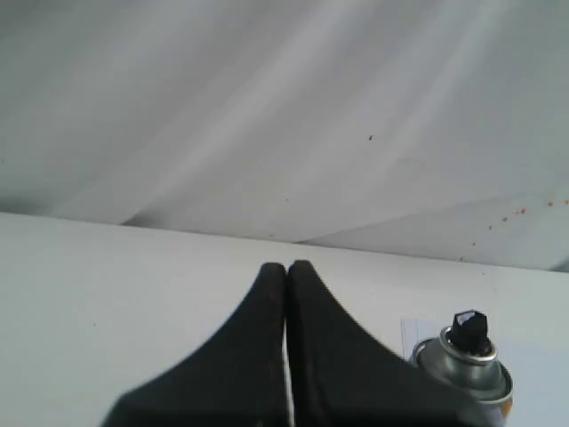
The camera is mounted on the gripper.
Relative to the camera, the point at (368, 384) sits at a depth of 6.3 centimeters.
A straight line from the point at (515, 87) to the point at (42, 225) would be 72.6 centimeters long.
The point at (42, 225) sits 68.8 centimeters from the camera.
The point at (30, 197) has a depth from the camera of 72.3 centimeters.
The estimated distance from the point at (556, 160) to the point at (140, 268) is 61.4 centimeters.
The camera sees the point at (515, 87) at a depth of 60.9 centimeters.
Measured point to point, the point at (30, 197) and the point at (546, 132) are 79.9 centimeters apart.
